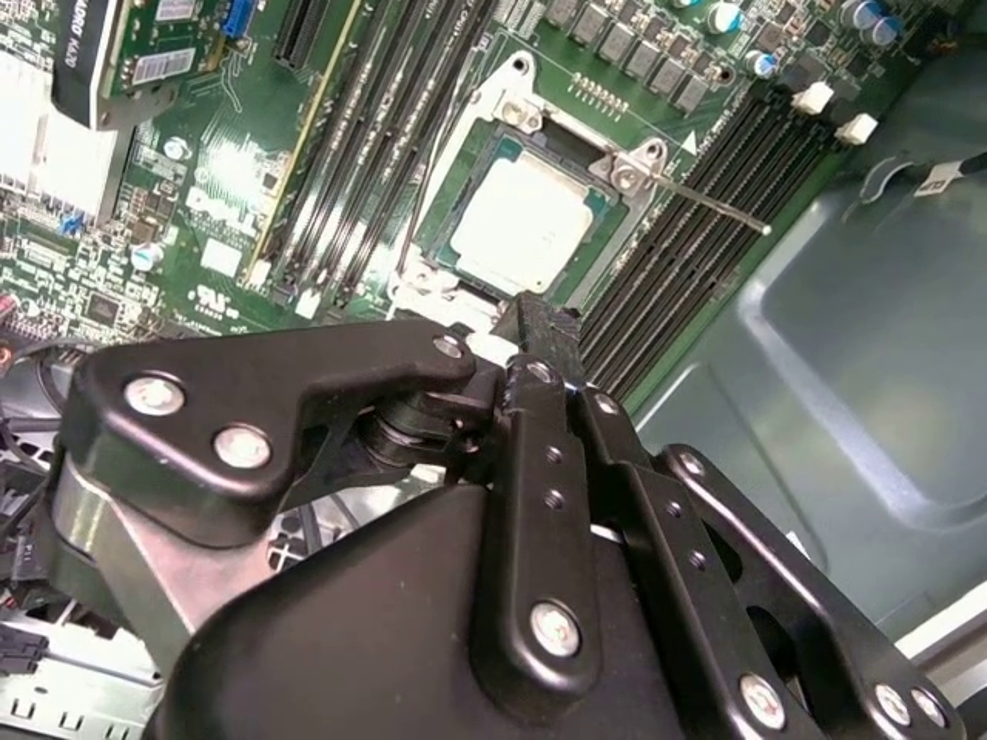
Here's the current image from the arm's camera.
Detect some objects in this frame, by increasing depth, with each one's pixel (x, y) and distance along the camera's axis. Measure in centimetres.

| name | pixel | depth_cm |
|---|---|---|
| blue capacitor | [885, 31] | 19.2 |
| white connector | [811, 100] | 19.2 |
| blue capacitor | [761, 63] | 19.5 |
| white connector | [856, 131] | 19.8 |
| green motherboard | [245, 165] | 21.9 |
| black memory slot | [364, 179] | 21.9 |
| black memory slot | [674, 230] | 23.3 |
| black memory slot | [727, 244] | 23.6 |
| black cable | [43, 370] | 25.9 |

